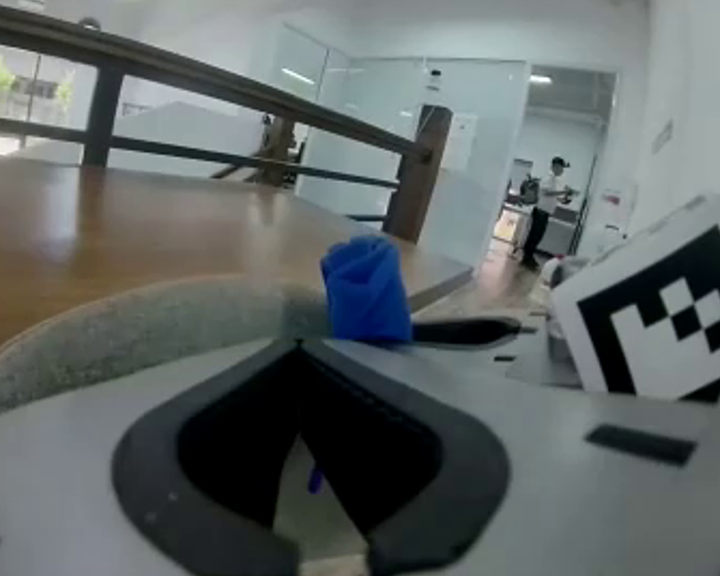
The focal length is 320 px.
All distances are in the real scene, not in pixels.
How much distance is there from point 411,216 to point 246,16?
2962 millimetres

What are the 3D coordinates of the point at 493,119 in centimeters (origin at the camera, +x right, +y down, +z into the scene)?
(151.9, -171.1, 316.3)

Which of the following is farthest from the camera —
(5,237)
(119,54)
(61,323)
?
(119,54)

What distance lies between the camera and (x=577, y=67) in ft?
8.443

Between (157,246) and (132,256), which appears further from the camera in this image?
(157,246)

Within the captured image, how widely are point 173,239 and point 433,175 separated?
5.576 feet

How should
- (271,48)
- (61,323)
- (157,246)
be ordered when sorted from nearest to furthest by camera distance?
(61,323) → (157,246) → (271,48)

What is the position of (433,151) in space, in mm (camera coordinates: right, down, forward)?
(433, -736, 1721)

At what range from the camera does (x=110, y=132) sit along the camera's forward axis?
1.706ft

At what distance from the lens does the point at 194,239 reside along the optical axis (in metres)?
0.357

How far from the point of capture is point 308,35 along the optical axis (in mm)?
3229

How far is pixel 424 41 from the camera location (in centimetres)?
328.4

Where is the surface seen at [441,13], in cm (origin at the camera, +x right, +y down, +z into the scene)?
(115.7, -312.2, 298.9)

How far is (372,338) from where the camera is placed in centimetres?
19.1

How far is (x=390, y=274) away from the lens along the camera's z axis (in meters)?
0.186

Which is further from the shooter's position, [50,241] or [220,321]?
[50,241]

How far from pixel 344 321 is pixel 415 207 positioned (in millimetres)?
1728

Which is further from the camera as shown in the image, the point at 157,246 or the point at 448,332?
the point at 157,246

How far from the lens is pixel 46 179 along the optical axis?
0.338 meters

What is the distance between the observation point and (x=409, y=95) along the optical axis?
3.624m

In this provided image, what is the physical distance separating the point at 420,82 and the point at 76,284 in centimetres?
427.4

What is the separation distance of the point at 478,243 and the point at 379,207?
1.255m

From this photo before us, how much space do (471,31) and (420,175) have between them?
273.5 centimetres
